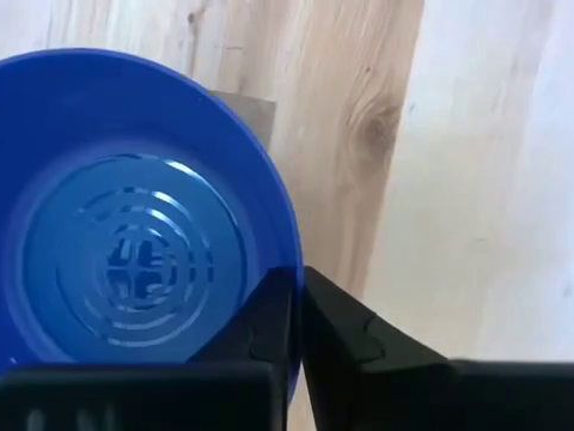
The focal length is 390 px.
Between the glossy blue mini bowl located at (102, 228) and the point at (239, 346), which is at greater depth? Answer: glossy blue mini bowl located at (102, 228)
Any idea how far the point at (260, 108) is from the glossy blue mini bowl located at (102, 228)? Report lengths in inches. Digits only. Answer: 2.7
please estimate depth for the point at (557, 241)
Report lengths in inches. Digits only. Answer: 5.7
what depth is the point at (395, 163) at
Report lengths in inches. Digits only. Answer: 5.6
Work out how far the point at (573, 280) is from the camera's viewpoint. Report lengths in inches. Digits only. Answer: 5.8
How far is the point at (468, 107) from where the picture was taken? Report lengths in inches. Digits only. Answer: 5.6
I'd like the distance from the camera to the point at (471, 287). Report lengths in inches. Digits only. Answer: 5.7
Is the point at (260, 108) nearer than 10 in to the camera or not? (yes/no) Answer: Yes
